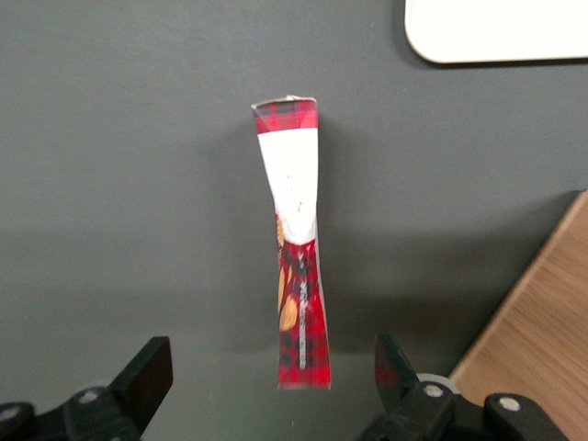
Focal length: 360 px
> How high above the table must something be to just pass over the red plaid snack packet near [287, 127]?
10.9 centimetres
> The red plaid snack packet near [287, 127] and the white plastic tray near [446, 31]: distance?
18.0 centimetres
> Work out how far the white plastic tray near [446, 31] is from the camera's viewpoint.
29.3 centimetres
